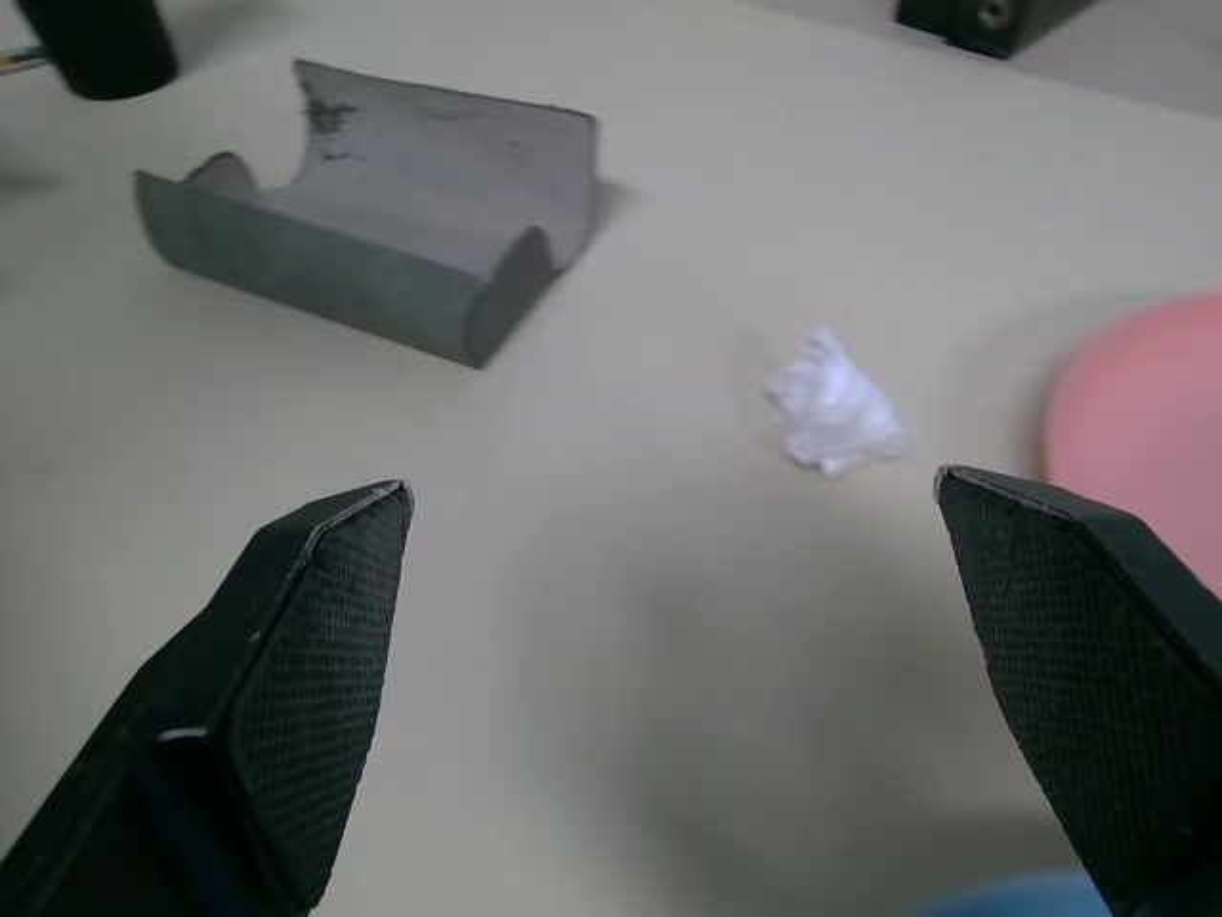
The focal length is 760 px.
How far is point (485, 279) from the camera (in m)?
0.252
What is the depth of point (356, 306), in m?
0.274
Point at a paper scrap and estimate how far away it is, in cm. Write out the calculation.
Location: (835, 407)
Edge pixels: (785, 365), (867, 461)
Apparent size = √((867 − 785)² + (461 − 365)²) = 126 px
Real size ≈ 3.9 cm
Depth = focal length × real size / apparent size = 760 × 3.9 / 126 = 23.5 cm
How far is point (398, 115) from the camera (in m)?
0.327
